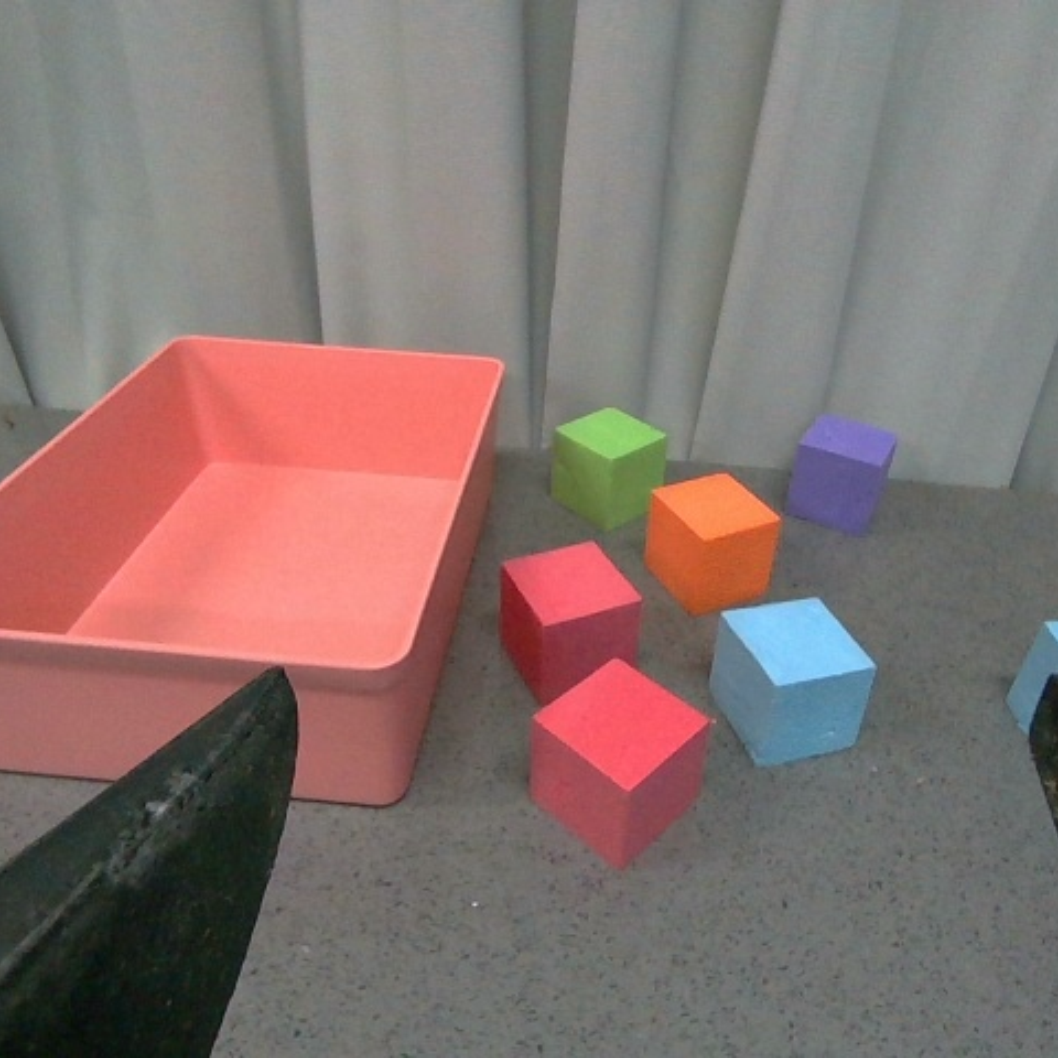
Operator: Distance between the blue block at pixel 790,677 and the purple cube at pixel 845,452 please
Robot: 25.3 cm.
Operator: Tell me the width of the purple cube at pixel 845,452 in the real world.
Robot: 6.5 cm.
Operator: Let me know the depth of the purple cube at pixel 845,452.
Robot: 62.9 cm.
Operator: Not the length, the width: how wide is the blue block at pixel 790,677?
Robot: 8.8 cm.
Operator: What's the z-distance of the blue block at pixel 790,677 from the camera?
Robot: 43.1 cm.
